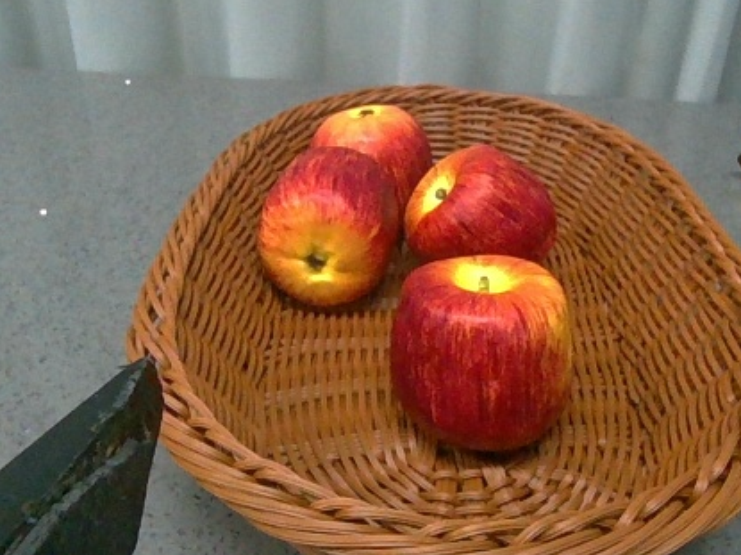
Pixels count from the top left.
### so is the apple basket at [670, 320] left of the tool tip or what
no

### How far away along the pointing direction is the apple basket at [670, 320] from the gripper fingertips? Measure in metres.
0.164

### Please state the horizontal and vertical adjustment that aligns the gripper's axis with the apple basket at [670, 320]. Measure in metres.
0.114 to the right; 0.119 down

